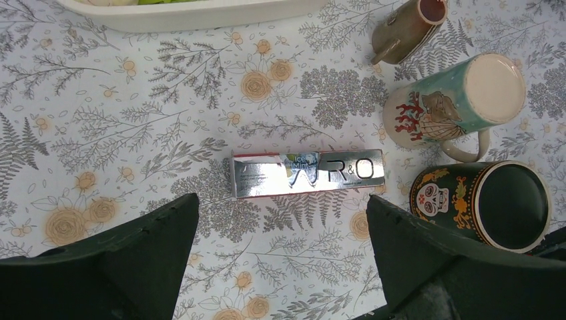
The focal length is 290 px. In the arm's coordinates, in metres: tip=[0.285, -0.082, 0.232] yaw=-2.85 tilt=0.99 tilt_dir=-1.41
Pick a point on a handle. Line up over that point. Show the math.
Handle: at (392, 43)
Spot straight below the gripper: (250, 196)
Gap right in the picture ~ 0.181 m
Gap up in the picture ~ 0.198 m
Picture right, in the arm's axes = (cos(yaw), sin(yaw)) = (cos(-2.85), sin(-2.85)) = (-0.958, -0.287)
Picture up, in the arm's axes = (-sin(yaw), cos(yaw)) = (0.287, -0.958)
Move = gap right * picture right + gap up * picture up = 0.181 * (-0.958, -0.287) + 0.198 * (0.287, -0.958) = (-0.117, -0.242) m
Target = tip + move = (0.285, -0.082) + (-0.117, -0.242) = (0.168, -0.324) m
Length of the move = sqrt((-0.117)**2 + (-0.242)**2) = 0.269 m
Lined up before the move (within 0.02 m)? 0.269 >= 0.02, so no
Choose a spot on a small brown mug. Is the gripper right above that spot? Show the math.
Small brown mug: at (411, 25)
Spot straight below the gripper: (250, 196)
Gap right in the picture ~ 0.190 m
Gap up in the picture ~ 0.208 m
Picture right, in the arm's axes = (cos(yaw), sin(yaw)) = (cos(-2.85), sin(-2.85)) = (-0.958, -0.287)
Picture up, in the arm's axes = (-sin(yaw), cos(yaw)) = (0.287, -0.958)
Move = gap right * picture right + gap up * picture up = 0.190 * (-0.958, -0.287) + 0.208 * (0.287, -0.958) = (-0.122, -0.254) m
Target = tip + move = (0.285, -0.082) + (-0.122, -0.254) = (0.163, -0.336) m
Length of the move = sqrt((-0.122)**2 + (-0.254)**2) = 0.282 m
Lined up (within 0.02 m)? 0.282 >= 0.02, so no
